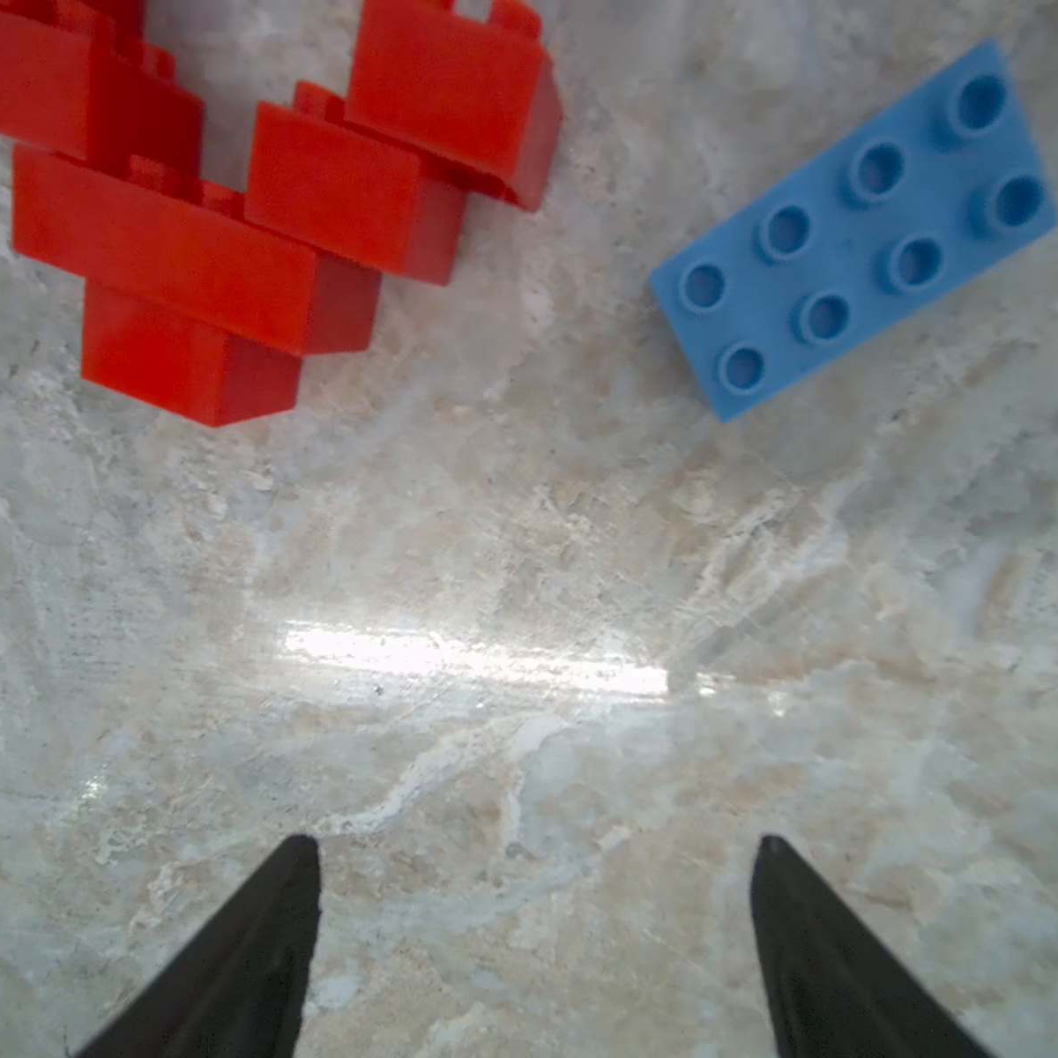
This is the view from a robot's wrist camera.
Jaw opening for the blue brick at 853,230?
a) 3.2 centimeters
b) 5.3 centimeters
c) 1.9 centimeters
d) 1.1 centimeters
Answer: a)
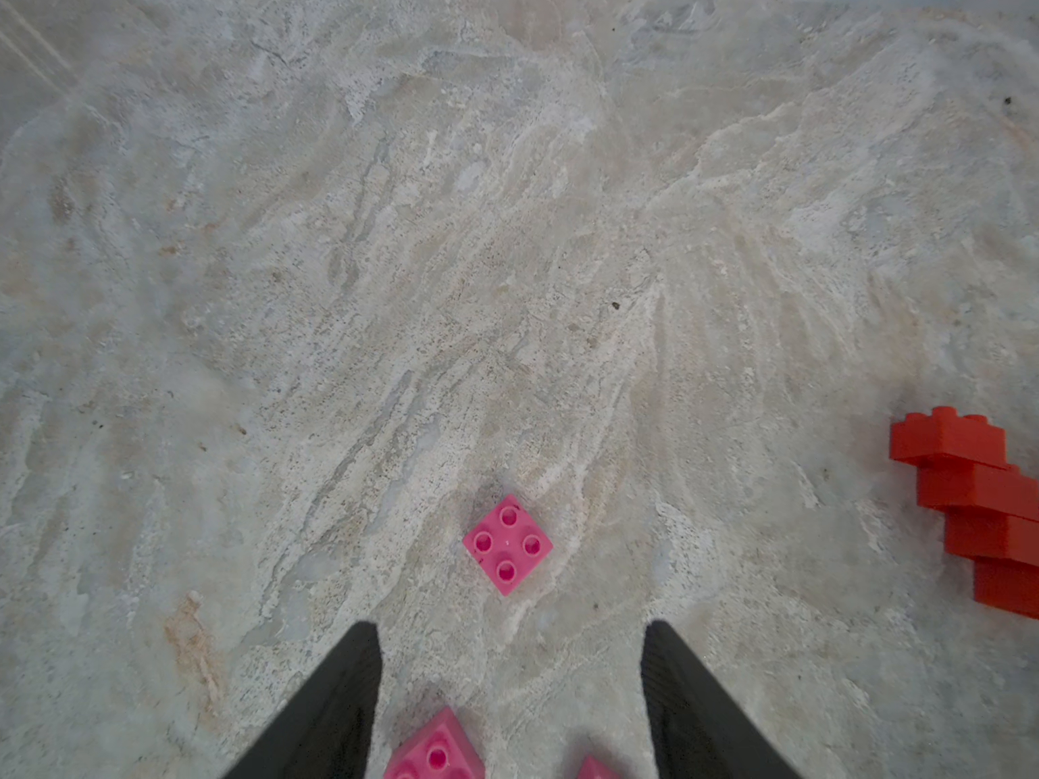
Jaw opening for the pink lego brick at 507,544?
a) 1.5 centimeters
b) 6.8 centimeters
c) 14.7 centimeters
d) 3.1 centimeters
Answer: d)
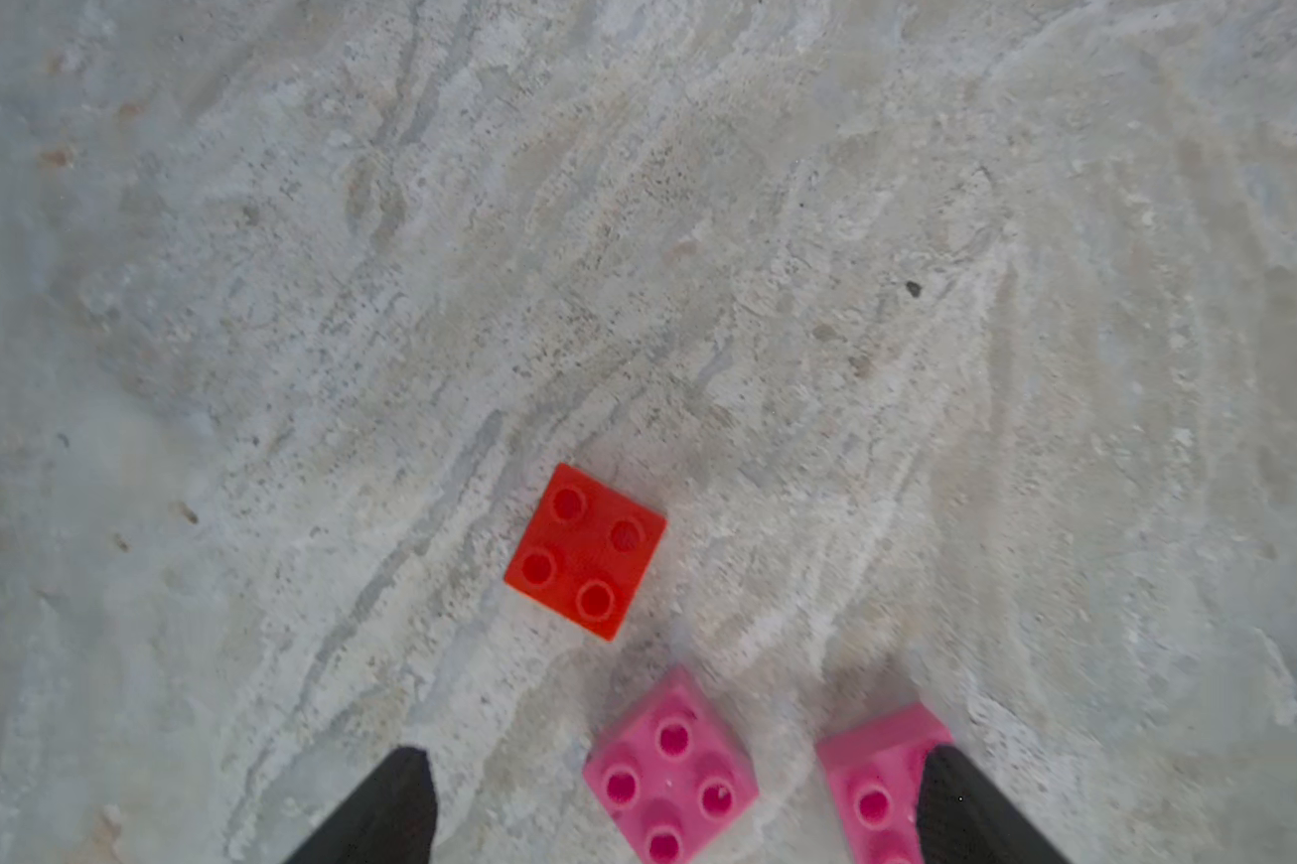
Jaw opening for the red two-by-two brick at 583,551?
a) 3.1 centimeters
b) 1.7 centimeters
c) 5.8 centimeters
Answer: a)
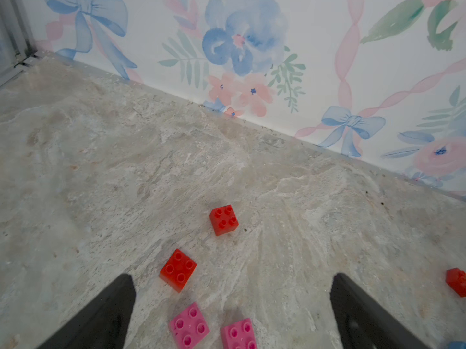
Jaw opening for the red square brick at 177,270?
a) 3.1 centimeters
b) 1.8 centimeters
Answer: a)
